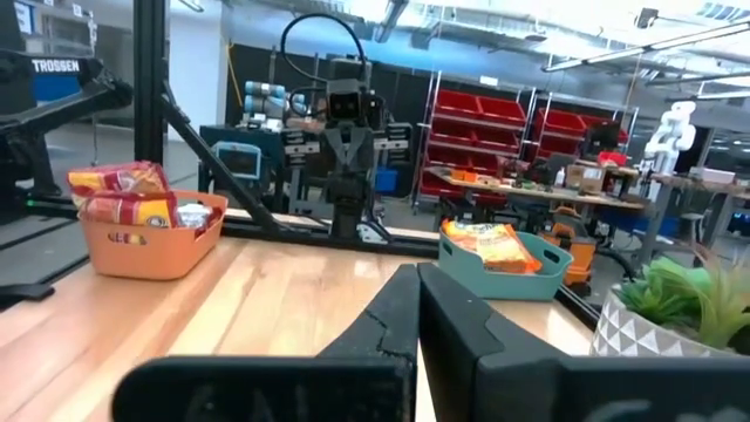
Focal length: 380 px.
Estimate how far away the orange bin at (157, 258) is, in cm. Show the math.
True span ~ 18.9 cm
Opposite edges: (91, 262), (223, 218)
Apparent span = sqrt((223 - 91)**2 + (262 - 218)**2) = 139 px
Distance = focal length * true span / apparent span = 380 * 18.9 / 139 = 51.7 cm
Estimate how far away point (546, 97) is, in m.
4.54
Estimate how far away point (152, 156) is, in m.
0.65
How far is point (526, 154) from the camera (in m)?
4.49
